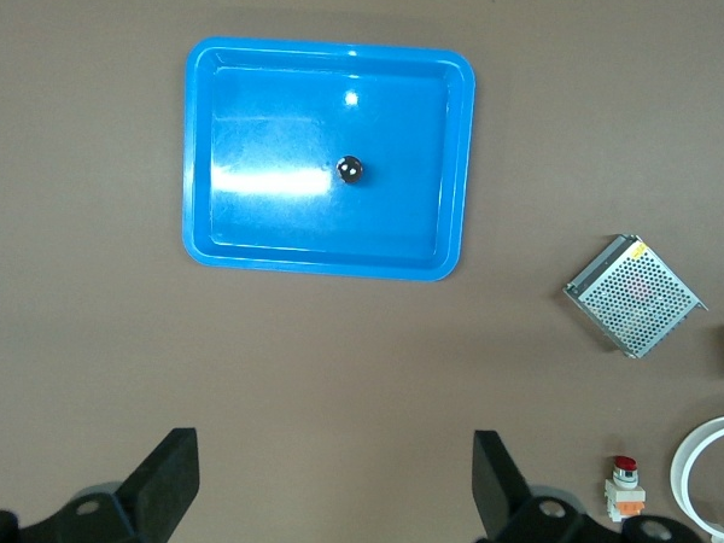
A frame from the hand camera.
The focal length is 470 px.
Input: The spot at column 147, row 261 is how far from the camera, in millimetres?
Output: 594 mm
Input: Roughly how far is the spot at column 17, row 390 from the spot at column 365, row 313 in the actual scene, in millimetres?
Output: 478 mm
Input: Given the spot at column 515, row 496 and the spot at column 17, row 390, return the one closer to the camera.
Output: the spot at column 515, row 496
Input: So how far away from us is the spot at column 250, row 273 in this picture, in millimetres?
Output: 592 mm
Input: Under 1000 mm from the camera, the spot at column 692, row 62? Yes or no?
Output: yes
